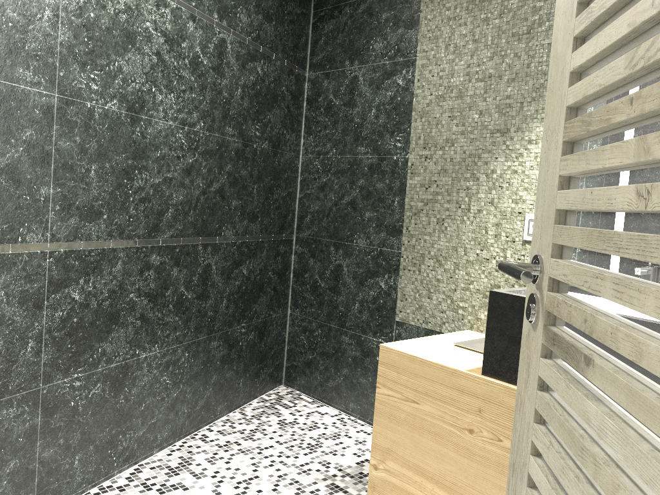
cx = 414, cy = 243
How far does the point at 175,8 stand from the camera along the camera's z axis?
2.61m

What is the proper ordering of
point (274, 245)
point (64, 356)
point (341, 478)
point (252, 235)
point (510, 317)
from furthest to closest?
1. point (274, 245)
2. point (252, 235)
3. point (341, 478)
4. point (64, 356)
5. point (510, 317)

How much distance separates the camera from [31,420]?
2108 mm

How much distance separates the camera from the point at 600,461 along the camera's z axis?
80 cm

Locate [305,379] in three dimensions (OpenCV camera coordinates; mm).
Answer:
(-748, 930, 3850)

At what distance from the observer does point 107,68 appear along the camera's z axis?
7.47ft

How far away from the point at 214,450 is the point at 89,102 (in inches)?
69.9

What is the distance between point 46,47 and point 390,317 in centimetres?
209

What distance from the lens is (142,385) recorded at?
266 cm

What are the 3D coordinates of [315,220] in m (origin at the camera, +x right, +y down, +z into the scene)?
(-0.67, -0.15, 3.80)

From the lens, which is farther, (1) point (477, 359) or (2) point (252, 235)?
(2) point (252, 235)

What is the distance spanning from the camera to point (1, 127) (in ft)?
6.19

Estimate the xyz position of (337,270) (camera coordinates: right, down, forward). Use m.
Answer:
(-0.50, 0.18, 3.64)

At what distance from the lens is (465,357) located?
235 cm

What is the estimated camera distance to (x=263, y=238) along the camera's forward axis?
3570 millimetres

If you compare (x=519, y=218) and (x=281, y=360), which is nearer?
(x=519, y=218)

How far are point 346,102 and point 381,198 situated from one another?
28.3 inches

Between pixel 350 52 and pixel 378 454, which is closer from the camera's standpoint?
pixel 378 454

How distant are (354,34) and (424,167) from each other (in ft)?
3.57

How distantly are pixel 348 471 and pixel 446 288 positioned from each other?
3.45ft

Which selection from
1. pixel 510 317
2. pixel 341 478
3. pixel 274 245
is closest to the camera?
pixel 510 317

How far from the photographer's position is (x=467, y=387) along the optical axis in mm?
2132

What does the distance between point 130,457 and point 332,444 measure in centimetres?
100
